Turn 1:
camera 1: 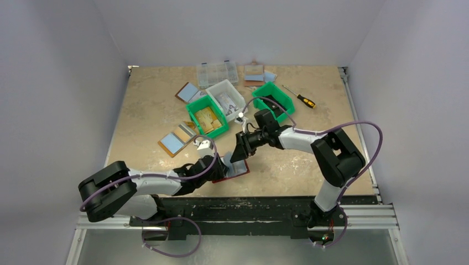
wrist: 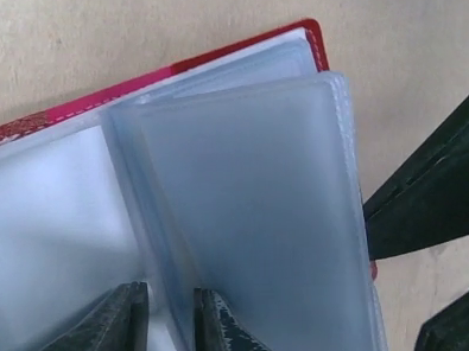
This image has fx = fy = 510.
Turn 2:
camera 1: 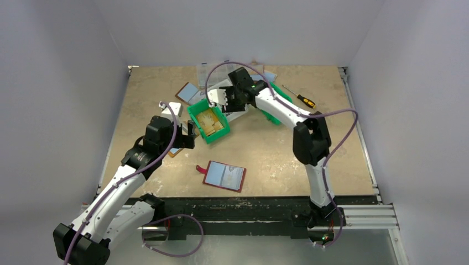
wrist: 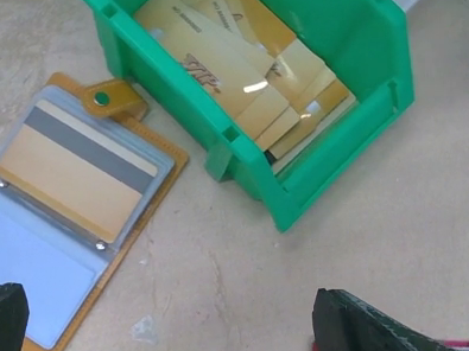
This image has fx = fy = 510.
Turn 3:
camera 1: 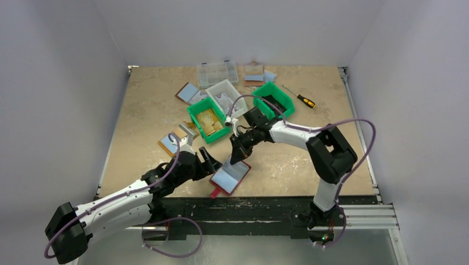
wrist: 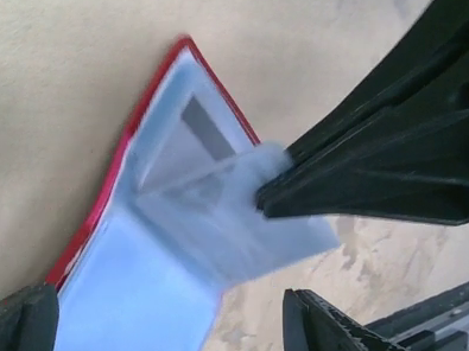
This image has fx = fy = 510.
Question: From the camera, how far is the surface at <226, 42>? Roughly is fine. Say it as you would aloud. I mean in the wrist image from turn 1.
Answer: one hundred seventy-one millimetres

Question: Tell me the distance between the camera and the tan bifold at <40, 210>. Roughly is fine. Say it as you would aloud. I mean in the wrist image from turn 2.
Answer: two hundred ninety-eight millimetres

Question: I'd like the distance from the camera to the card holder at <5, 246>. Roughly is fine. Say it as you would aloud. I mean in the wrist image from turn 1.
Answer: one hundred twenty-two millimetres

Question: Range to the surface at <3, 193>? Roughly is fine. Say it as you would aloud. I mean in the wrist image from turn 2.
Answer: two hundred ninety-eight millimetres

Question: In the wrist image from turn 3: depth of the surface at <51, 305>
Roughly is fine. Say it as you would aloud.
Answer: one hundred thirty-six millimetres

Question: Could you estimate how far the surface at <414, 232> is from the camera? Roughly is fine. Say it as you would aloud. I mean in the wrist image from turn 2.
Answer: three hundred thirty-nine millimetres

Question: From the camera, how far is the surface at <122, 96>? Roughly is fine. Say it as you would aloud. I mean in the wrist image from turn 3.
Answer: two hundred twenty millimetres

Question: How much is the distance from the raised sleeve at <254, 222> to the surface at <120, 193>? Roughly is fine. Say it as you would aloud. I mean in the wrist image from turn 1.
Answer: forty-two millimetres

